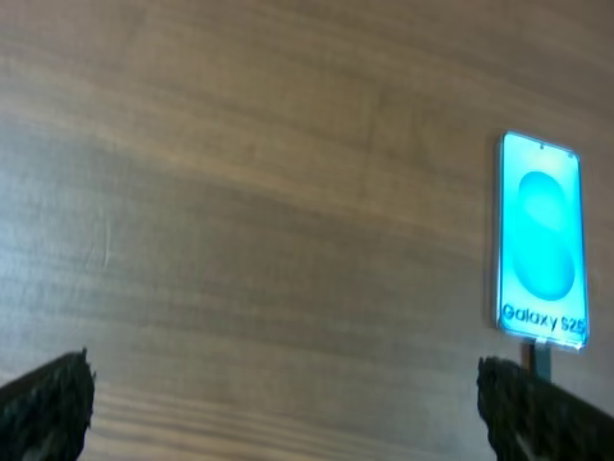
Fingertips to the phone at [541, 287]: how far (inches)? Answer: 9.8
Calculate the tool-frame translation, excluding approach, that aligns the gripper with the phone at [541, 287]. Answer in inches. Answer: 6.6 right / 3.3 down
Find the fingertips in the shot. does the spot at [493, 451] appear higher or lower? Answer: lower
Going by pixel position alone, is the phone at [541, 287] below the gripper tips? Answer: no
